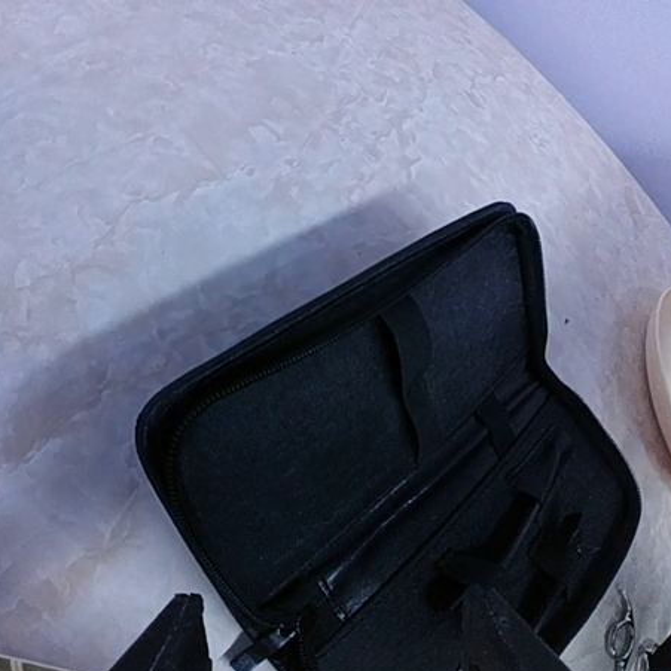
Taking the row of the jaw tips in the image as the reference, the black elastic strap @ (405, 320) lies above it.
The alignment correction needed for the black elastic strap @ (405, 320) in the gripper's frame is 0.03 meters right and 0.01 meters up.
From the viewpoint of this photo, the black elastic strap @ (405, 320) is 0.20 meters away.
